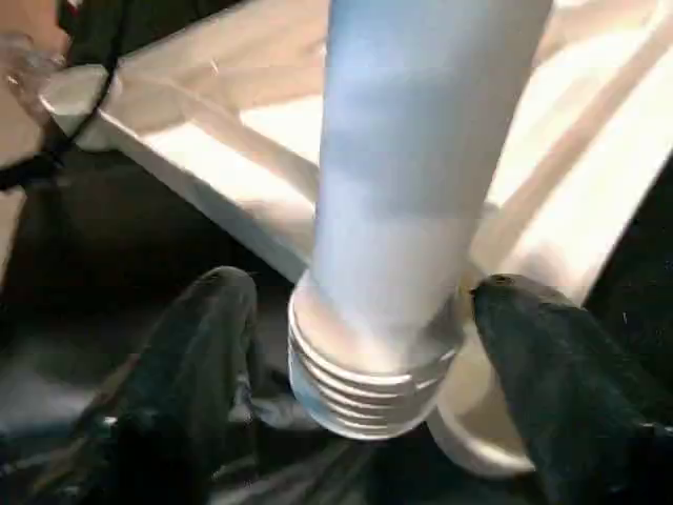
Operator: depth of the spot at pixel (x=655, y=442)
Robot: The camera is 5.4 centimeters from the spot at pixel (x=655, y=442).
